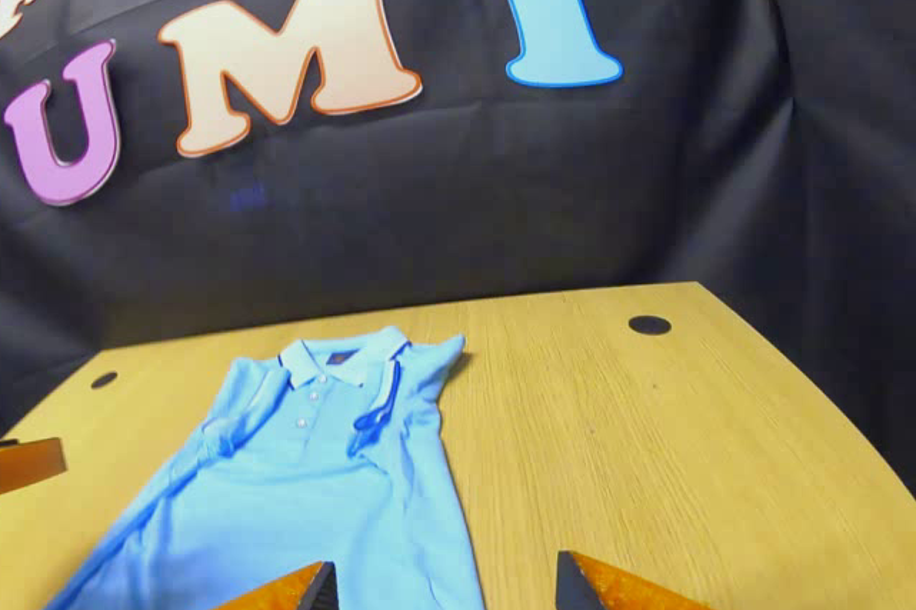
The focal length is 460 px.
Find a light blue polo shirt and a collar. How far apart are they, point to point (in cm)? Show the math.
Light blue polo shirt: at (305, 479), depth ≈ 38.2 cm
Collar: at (375, 347), depth ≈ 55.8 cm
Offset in the image plane ≈ 14.7 cm
Depth offset = 55.8 − 38.2 = 17.6 cm
Distance = √(offset in the image plane² + depth offset²) = √(14.7² + 17.6²) = 22.9 cm
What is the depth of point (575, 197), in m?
0.582
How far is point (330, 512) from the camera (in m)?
0.347
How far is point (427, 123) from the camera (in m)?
0.522
